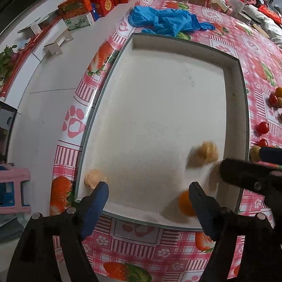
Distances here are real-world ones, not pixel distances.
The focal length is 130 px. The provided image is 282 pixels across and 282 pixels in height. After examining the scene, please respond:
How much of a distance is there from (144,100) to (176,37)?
0.458 ft

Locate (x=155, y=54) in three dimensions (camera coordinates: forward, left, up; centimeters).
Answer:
(21.3, -2.5, 16.3)

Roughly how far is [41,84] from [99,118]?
1299mm

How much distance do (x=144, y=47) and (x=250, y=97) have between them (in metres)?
0.23

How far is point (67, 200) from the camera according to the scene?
0.534ft

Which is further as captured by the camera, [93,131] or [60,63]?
[60,63]

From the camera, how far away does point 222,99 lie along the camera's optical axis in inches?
7.35

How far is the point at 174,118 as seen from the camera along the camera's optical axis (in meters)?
0.19

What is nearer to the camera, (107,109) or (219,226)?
(219,226)

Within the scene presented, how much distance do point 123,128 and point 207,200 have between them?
0.14 meters

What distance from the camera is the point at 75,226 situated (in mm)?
60

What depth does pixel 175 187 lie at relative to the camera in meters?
0.17

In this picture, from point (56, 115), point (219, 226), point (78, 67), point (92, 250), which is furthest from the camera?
point (78, 67)

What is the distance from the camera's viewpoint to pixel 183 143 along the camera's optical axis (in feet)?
0.58

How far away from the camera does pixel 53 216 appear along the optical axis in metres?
0.07

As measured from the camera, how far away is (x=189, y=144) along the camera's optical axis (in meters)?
0.18

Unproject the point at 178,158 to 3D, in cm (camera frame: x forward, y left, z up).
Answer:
(17.4, -5.1, -2.3)

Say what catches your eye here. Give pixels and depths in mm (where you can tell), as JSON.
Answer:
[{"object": "pink stool", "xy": [3, 188]}, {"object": "white tray", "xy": [236, 104], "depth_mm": 175}]
